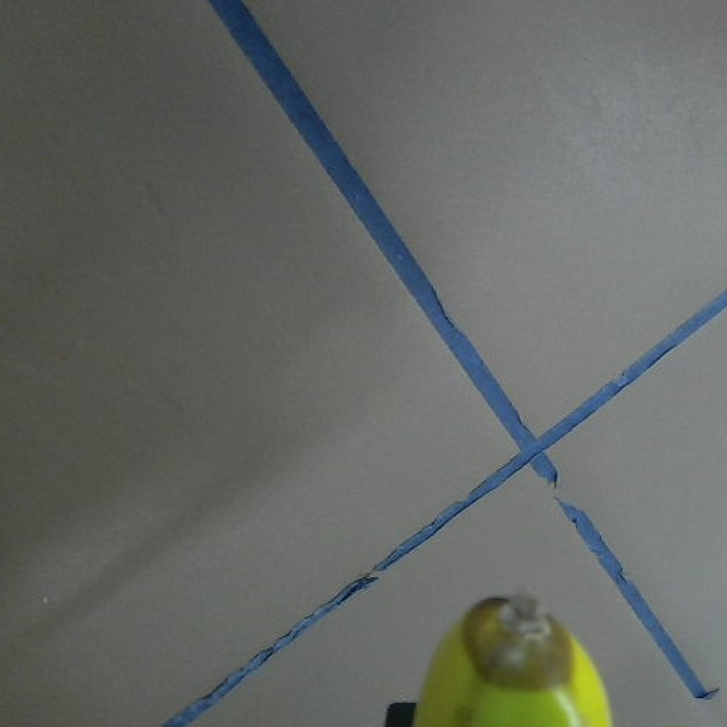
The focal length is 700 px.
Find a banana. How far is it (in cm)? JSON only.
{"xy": [508, 667], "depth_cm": 13.9}
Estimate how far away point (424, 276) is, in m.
0.31
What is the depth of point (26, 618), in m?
0.31
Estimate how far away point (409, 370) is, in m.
0.33
